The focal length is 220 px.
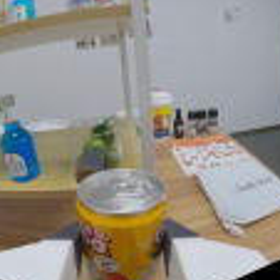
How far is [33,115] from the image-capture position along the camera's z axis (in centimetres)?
193.7

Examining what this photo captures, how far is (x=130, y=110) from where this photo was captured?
15.03 inches

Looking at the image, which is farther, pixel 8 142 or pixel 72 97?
pixel 72 97

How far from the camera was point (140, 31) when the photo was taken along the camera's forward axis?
15.8 centimetres

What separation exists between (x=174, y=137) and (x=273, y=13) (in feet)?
7.913

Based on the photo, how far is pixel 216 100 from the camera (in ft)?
7.114

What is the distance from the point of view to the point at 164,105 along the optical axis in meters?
0.634

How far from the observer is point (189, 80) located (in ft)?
6.700

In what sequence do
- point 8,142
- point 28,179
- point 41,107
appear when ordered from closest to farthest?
point 8,142 → point 28,179 → point 41,107

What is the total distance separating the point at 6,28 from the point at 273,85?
2.782 meters

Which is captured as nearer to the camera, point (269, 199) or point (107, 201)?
point (107, 201)

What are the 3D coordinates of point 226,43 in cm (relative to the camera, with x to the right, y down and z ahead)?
(92.3, -96.1, 194.8)

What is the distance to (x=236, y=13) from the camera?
183.7 centimetres

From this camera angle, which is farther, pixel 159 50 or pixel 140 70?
pixel 159 50

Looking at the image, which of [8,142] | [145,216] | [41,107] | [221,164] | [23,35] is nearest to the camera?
[145,216]

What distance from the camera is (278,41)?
2.016m

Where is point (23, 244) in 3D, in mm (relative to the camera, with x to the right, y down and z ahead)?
(-196, 191, 309)

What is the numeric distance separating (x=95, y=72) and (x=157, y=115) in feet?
4.665

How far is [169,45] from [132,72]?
443mm

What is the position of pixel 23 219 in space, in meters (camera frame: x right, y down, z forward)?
(-0.226, 0.167, 0.369)

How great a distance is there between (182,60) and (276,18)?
1444 mm

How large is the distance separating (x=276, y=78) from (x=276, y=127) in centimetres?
64.7

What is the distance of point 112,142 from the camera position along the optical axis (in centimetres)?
22.1
